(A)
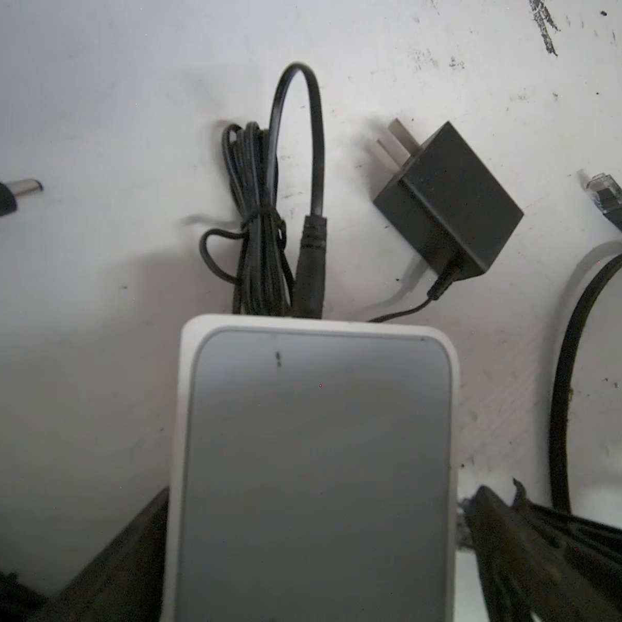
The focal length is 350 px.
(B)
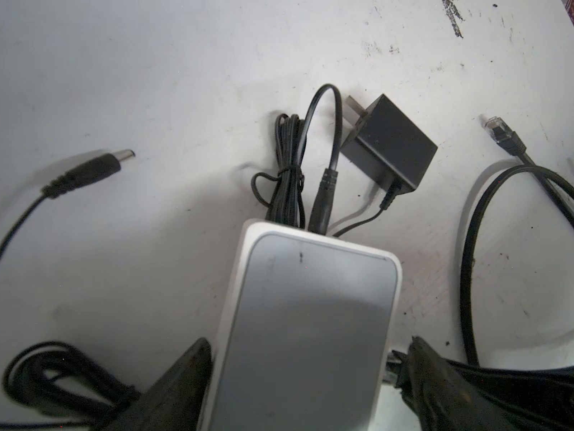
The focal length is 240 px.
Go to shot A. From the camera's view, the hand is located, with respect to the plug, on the left.
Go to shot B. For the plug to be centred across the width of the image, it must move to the right.
